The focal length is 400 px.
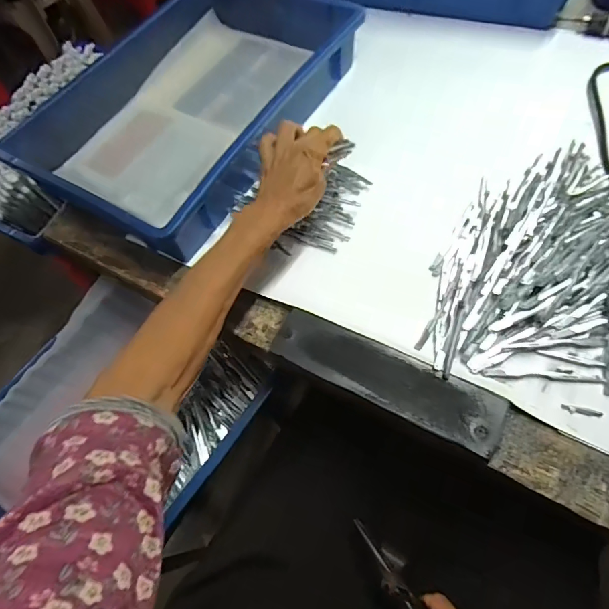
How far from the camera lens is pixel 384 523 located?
506mm

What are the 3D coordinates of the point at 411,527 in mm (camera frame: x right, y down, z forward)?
(133, 280, 503)

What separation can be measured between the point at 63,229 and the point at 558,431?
577 mm

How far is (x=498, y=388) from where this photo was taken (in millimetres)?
361

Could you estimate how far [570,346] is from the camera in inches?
14.78

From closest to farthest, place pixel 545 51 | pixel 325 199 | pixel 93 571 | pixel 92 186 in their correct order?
pixel 93 571
pixel 325 199
pixel 92 186
pixel 545 51

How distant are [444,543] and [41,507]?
1.527ft

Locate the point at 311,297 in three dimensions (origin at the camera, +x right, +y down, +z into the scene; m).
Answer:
(0.007, -0.007, 0.424)

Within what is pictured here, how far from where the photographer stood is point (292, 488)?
49.2cm

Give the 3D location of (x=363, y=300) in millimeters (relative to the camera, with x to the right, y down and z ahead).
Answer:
(61, -4, 419)

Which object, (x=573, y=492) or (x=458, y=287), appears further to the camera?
(x=458, y=287)

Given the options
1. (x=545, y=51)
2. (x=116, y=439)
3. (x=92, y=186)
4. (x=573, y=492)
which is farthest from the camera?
(x=545, y=51)

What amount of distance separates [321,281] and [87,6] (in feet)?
6.193

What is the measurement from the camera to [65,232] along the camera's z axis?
0.499 m

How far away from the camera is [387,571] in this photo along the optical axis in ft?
1.250

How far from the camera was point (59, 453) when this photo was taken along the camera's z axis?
21.0 centimetres

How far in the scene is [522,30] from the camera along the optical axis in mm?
615

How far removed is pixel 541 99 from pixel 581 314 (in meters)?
0.332

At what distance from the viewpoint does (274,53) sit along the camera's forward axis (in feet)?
2.090

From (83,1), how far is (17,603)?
2.074m

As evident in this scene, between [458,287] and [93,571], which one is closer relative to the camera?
[93,571]

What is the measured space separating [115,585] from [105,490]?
0.043m
